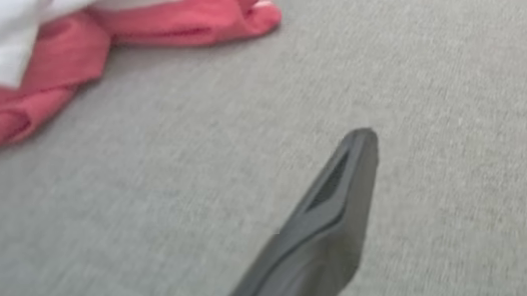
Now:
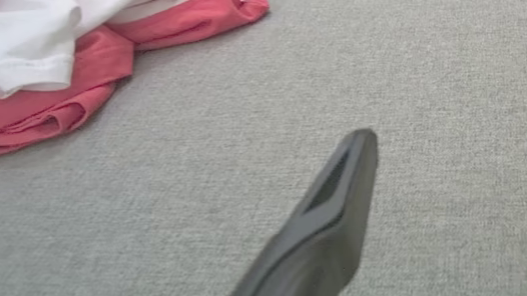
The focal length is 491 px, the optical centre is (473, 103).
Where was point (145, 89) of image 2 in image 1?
[113, 102]
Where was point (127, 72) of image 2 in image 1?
[96, 74]
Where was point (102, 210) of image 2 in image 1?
[21, 277]
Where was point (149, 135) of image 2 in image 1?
[104, 173]
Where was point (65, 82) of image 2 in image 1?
[13, 82]
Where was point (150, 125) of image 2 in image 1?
[108, 157]
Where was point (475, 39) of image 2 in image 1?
[514, 122]
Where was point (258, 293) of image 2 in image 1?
on the gripper
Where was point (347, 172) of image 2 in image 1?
on the gripper
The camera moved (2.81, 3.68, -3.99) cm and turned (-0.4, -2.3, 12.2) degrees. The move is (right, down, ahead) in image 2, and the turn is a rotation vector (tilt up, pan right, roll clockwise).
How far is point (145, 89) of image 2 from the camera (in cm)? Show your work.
Match in image 1: (113, 102)
Lens distortion: too large to triangulate
Depth ≈ 25.3 cm
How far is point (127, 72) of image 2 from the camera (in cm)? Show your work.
Match in image 1: (96, 74)
Lens distortion: too large to triangulate
Depth ≈ 26.0 cm
